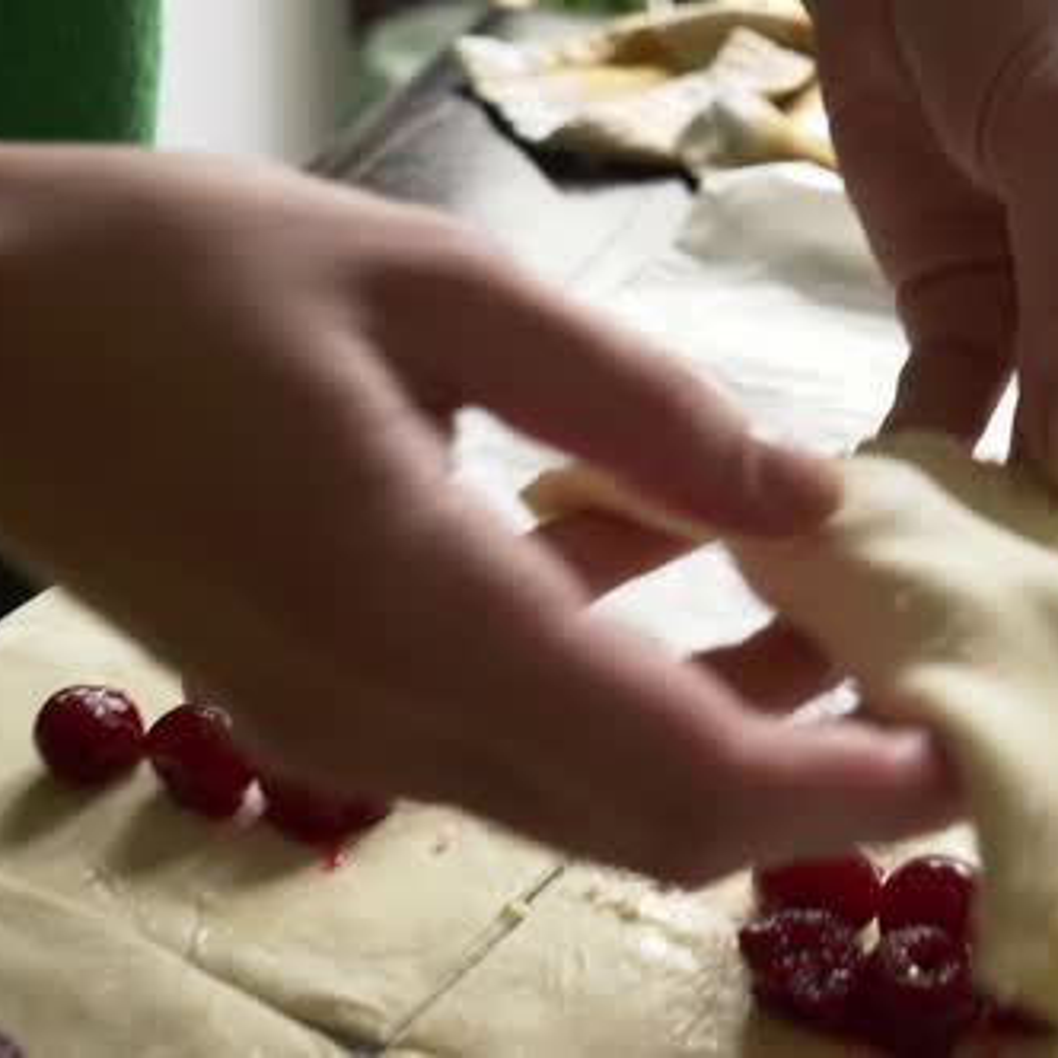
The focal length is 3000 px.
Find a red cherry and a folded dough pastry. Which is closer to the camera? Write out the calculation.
Red cherry: at (317, 811), depth ~ 47.9 cm
Folded dough pastry: at (1043, 686), depth ~ 37.0 cm
Comparison: 37.0 < 47.9
Closer to the camera: folded dough pastry
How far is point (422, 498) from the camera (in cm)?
32.4
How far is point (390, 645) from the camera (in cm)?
32.3
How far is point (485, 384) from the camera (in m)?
0.343
